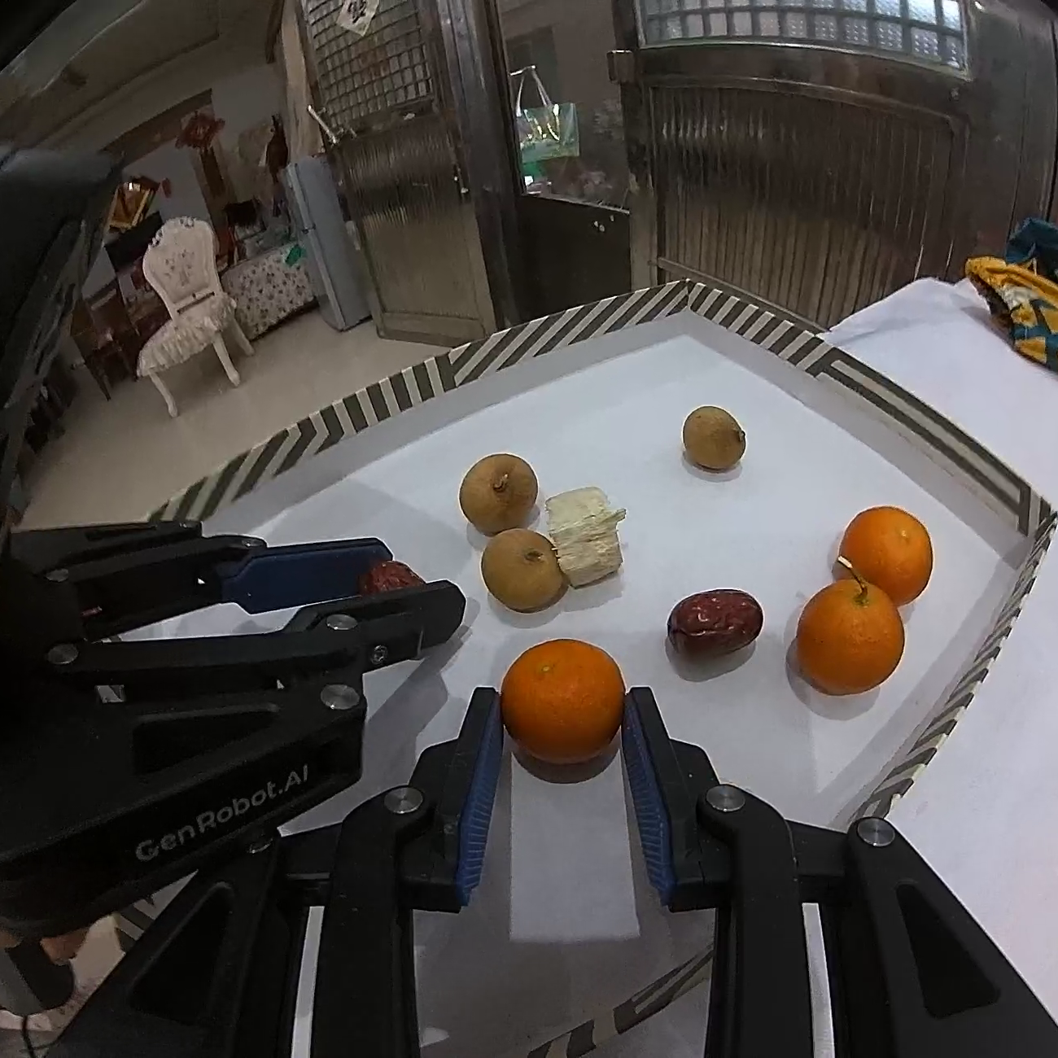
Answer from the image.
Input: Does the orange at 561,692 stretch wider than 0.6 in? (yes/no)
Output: Yes
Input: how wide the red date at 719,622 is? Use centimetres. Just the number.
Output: 1.8
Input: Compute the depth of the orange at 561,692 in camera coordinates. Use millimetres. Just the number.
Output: 113
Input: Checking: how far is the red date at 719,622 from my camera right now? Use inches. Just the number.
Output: 5.1
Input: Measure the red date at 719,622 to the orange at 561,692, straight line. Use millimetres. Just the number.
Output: 48
